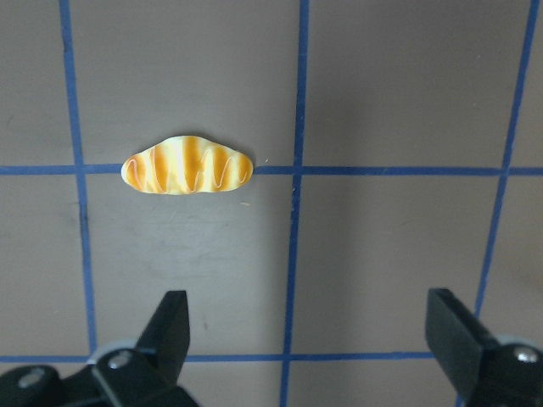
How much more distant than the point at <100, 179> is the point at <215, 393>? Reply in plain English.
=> 8.1 cm.
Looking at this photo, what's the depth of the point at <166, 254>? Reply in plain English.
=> About 46.4 cm.
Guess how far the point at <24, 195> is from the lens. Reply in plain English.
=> Around 43.8 cm.
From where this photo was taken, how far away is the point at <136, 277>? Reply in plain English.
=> Around 47.0 cm.
